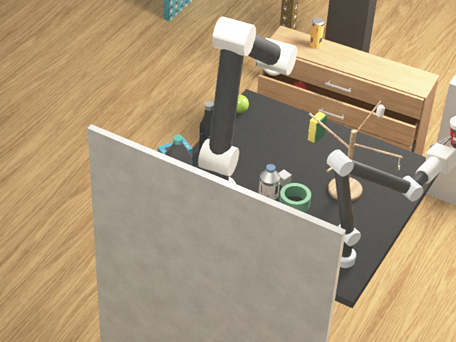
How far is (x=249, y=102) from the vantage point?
4136mm

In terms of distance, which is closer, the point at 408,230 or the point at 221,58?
the point at 221,58

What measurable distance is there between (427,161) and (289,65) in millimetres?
555

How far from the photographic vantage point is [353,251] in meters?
3.55

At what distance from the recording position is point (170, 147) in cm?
352.6

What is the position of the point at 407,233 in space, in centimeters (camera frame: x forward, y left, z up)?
(488.8, -78.9, -27.4)

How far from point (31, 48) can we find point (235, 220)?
9.689 feet

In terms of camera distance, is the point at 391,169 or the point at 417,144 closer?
the point at 391,169

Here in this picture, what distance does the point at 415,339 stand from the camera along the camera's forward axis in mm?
4451

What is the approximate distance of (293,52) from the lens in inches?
143.15

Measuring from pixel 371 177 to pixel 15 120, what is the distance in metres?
2.54

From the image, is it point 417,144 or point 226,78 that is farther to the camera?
point 417,144

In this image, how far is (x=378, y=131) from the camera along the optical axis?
189.53 inches

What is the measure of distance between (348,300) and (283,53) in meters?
0.82

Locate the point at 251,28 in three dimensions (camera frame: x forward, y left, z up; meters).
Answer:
(3.396, -0.073, 0.435)

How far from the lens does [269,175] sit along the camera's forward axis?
3676 millimetres

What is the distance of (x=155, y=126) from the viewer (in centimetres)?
535.4
